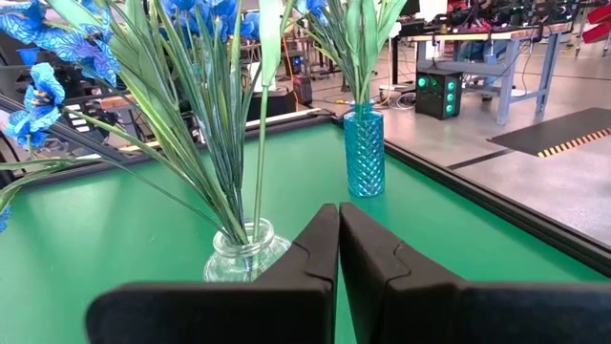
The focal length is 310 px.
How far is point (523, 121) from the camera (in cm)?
304.7
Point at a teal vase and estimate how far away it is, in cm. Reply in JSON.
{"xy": [363, 152], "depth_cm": 43.2}
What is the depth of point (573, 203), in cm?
177.8
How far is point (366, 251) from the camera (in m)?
0.07
